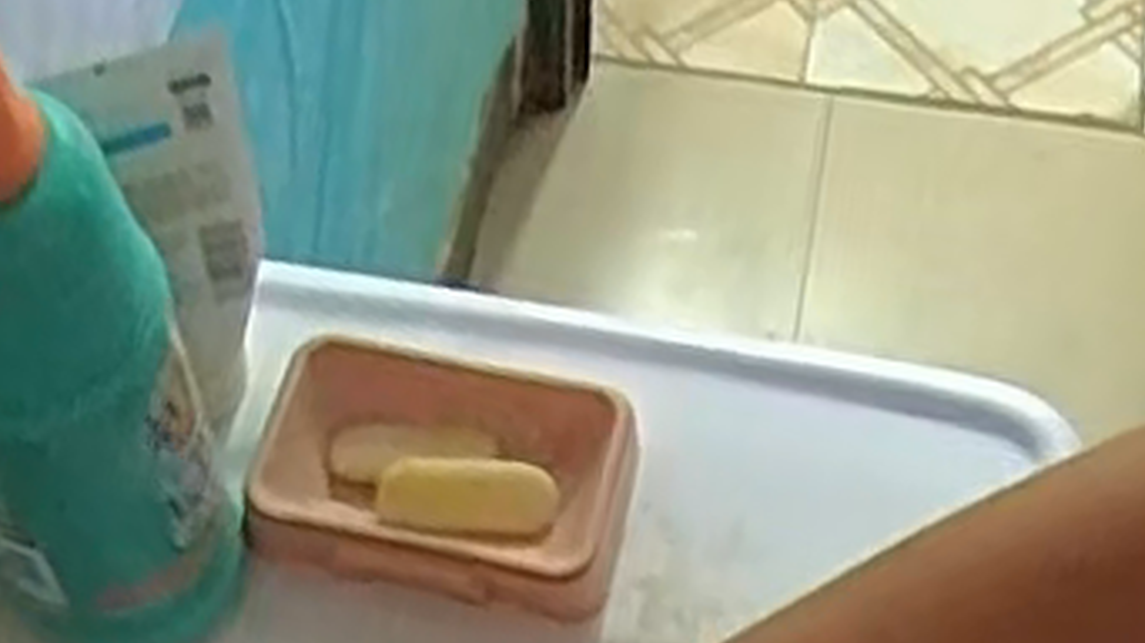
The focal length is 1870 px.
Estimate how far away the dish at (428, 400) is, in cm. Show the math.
Edges: (261, 435), (625, 513)
Physical size ~ 12.3 cm
Apparent size = sqrt((625 - 261)**2 + (513 - 435)**2) = 372 px
Distance from the camera = focal length * physical size / apparent size = 1870 * 12.3 / 372 = 61.8 cm
